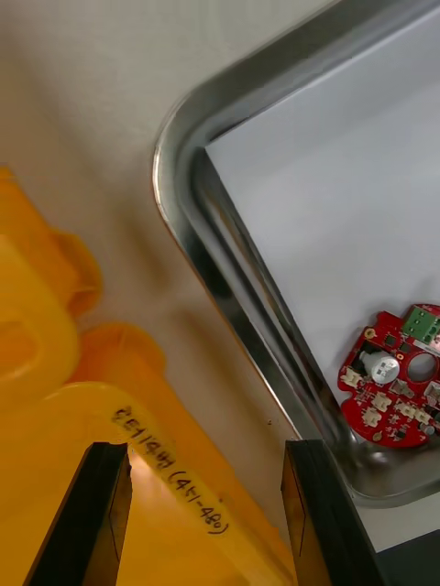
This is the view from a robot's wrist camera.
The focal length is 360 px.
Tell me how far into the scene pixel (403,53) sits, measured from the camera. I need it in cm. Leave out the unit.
15.6
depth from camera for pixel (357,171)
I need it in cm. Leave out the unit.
17.3
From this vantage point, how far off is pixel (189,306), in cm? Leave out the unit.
20.0
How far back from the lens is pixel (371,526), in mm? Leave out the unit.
270
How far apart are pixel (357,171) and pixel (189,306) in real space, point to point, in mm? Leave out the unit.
109
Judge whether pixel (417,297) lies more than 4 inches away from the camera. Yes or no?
Yes.
